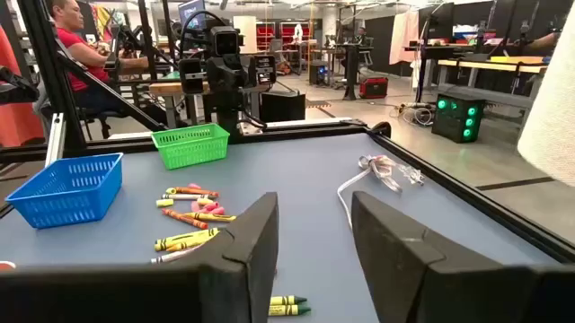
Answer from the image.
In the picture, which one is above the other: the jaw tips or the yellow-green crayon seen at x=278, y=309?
the jaw tips
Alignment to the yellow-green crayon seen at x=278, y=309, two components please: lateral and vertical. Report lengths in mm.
left: 20, down: 175
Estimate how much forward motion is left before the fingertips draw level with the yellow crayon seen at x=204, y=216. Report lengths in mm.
272
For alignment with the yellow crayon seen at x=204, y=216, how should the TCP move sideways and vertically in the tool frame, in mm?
left: 132, down: 170
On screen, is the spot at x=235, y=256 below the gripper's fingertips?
yes
